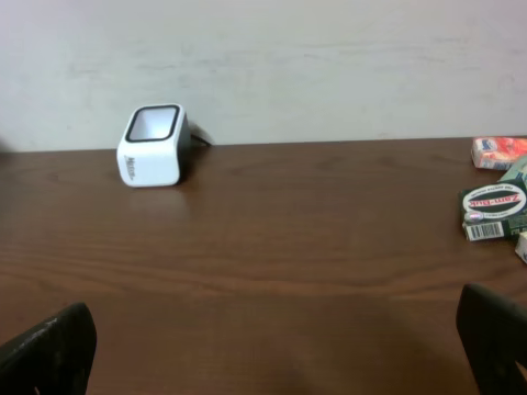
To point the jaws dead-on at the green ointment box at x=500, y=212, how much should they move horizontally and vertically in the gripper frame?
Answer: 9.1 in to the right and 3.5 in down
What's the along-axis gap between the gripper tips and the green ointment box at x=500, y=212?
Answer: 9.5 in
